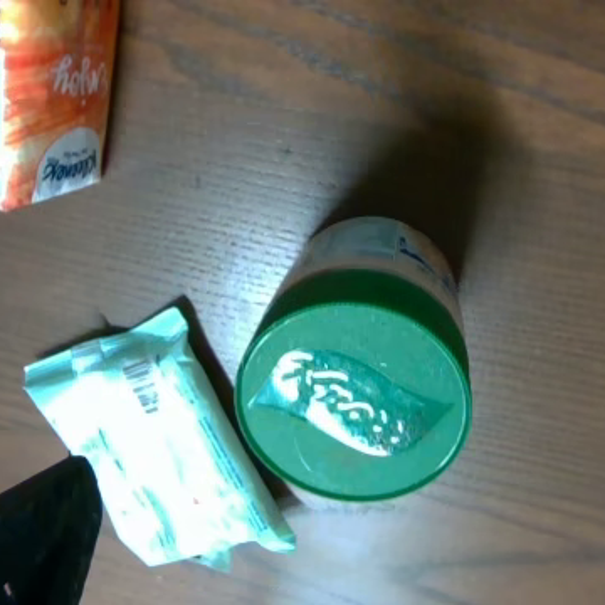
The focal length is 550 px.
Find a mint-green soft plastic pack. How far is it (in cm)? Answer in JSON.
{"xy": [120, 392], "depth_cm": 23.7}
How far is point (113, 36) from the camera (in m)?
0.19
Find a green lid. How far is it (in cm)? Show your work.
Pixel: (355, 400)
Edges: (237, 384), (468, 384)
Span in pixels = 468 - 237 = 231 px
True span: about 6.3 cm
Distance from the camera = focal length * true span / span in pixels = 550 * 6.3 / 231 = 15.0 cm
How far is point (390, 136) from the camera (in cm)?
20.1
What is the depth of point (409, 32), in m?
0.19
